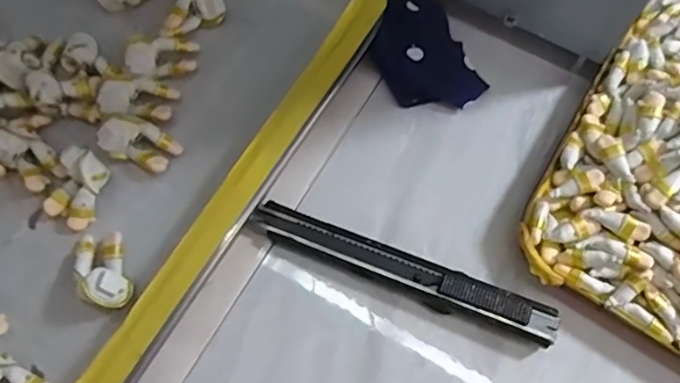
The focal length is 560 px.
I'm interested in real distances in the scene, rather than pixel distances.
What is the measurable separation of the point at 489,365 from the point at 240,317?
98 mm

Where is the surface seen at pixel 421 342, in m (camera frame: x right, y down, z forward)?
(0.032, 0.059, 0.216)

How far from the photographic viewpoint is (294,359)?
0.708 ft

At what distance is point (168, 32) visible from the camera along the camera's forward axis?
253mm

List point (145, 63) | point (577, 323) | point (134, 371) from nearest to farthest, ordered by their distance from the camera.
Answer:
point (134, 371) < point (577, 323) < point (145, 63)

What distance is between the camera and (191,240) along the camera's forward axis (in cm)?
20.9

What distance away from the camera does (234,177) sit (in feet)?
0.725

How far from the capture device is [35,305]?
0.222m

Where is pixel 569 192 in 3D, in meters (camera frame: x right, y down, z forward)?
(0.093, 0.001, 0.223)

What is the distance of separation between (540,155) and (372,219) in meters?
0.080

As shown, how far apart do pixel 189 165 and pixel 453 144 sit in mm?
116

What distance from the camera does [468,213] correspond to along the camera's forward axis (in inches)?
9.21

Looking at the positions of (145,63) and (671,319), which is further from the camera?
(145,63)

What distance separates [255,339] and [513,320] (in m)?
0.100

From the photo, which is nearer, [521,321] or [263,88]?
[521,321]

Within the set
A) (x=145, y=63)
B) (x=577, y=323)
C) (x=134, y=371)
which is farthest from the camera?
(x=145, y=63)

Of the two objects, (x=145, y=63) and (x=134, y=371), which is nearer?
(x=134, y=371)

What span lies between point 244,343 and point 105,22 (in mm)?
168

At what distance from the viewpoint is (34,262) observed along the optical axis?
0.747 ft

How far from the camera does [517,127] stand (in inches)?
9.71

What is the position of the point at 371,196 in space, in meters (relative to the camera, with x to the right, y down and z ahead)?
(0.014, 0.002, 0.239)

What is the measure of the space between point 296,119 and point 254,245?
55 mm

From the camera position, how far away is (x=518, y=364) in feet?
0.693
